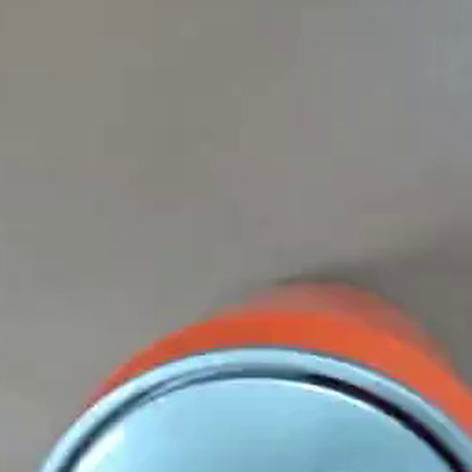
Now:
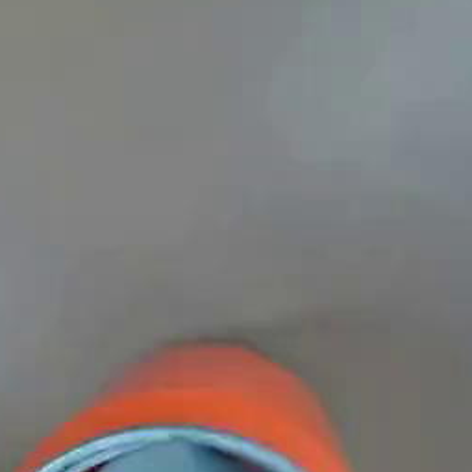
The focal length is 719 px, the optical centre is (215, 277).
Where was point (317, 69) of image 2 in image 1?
out of view
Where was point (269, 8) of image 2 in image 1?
out of view
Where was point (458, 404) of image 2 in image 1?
out of view
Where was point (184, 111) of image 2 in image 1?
[305, 13]
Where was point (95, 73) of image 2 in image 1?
out of view
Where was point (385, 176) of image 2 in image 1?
out of view
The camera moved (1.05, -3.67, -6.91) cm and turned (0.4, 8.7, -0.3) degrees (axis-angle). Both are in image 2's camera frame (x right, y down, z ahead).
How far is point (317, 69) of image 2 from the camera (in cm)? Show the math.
Same point in image 1: out of view, so can't triangulate
Depth ≈ 47.4 cm
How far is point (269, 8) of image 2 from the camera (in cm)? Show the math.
Same point in image 1: out of view, so can't triangulate
Depth ≈ 47.4 cm
